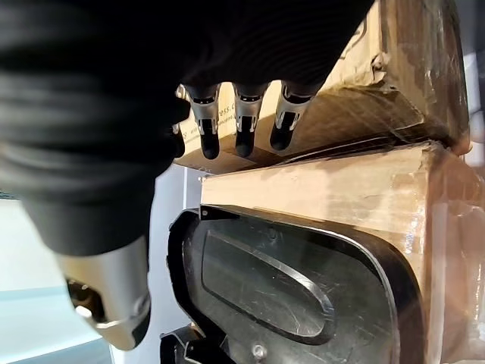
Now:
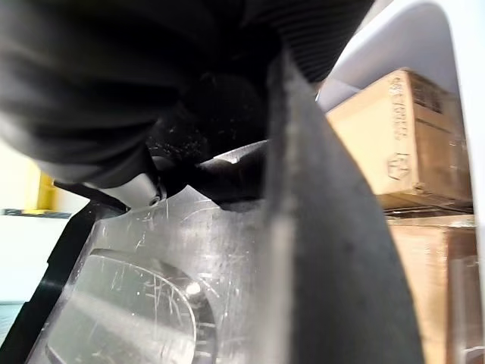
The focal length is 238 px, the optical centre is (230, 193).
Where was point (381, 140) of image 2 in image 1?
hidden
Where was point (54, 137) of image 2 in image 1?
on the gripper
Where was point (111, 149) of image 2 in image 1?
on the gripper
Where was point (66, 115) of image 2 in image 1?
on the gripper
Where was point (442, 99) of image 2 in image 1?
out of view
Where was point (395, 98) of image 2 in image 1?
out of view
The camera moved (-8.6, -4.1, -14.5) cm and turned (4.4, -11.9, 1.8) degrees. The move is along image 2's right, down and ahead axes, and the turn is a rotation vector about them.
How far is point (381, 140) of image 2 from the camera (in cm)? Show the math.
Match in image 1: hidden, so can't triangulate
Depth by eye ≈ 31.0 cm
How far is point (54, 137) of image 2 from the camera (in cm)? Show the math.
Match in image 1: it moves with the camera, so can't triangulate
Depth by eye ≈ 5.7 cm
